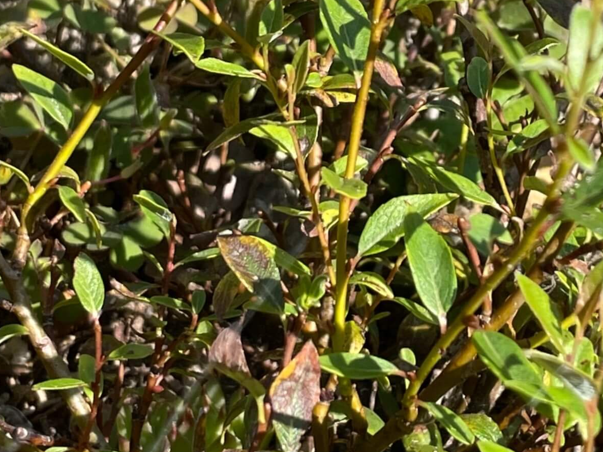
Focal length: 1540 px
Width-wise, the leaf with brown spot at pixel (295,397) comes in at 1.4 cm.
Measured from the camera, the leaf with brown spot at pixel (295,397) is 43.1 cm away.
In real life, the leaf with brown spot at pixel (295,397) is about 3.2 cm long.
